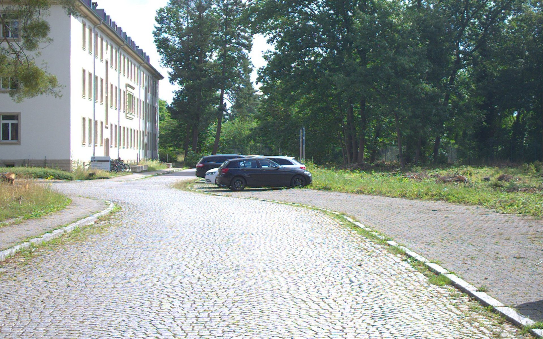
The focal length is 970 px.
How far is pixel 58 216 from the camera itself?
23183 mm

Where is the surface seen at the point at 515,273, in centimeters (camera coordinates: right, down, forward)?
(334, 144, 1316)

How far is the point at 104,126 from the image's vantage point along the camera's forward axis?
7819cm

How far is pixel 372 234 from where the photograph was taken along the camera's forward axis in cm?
1957

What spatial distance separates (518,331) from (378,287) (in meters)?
2.76

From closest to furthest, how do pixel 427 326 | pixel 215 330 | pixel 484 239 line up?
pixel 215 330 → pixel 427 326 → pixel 484 239

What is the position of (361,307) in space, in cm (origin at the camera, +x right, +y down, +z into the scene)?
(95, 146, 1002)

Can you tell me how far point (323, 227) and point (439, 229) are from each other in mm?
2521

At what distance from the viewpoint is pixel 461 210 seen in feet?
88.6

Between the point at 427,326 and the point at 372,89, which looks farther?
the point at 372,89

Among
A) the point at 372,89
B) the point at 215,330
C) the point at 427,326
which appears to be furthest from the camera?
the point at 372,89

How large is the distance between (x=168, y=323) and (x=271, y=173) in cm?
3368

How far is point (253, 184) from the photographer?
42.4 m

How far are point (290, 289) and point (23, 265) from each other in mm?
4830

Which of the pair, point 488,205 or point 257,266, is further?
point 488,205

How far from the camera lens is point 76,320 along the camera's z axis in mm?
9085

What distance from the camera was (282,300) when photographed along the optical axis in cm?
1036

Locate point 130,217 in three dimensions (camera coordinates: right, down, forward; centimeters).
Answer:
(-352, 128, 2453)

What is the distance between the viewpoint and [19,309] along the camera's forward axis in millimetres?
9803

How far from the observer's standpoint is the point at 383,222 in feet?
76.3

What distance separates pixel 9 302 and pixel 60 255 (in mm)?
4961

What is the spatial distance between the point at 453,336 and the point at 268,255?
6567mm
